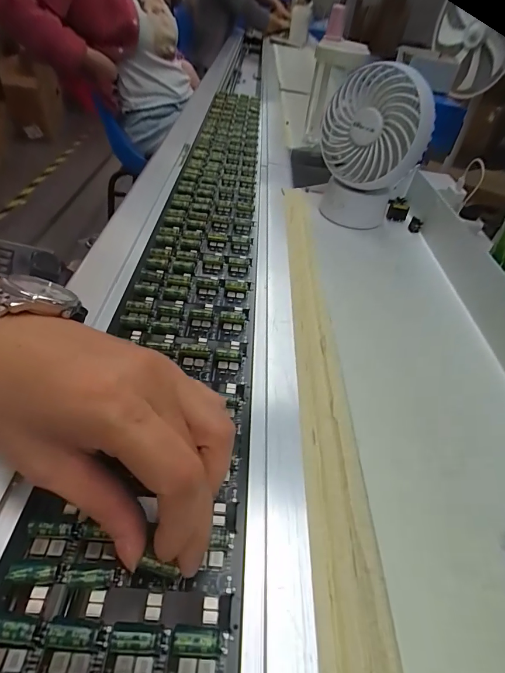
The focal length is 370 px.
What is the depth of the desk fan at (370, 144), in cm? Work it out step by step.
Endpoints: (406, 64), (329, 221)
Physical size ≈ 19.3 cm
Apparent size = √((406 - 329)² + (221 - 64)²) = 175 px
Distance = focal length · physical size / apparent size = 370 · 19.3 / 175 = 40.8 cm
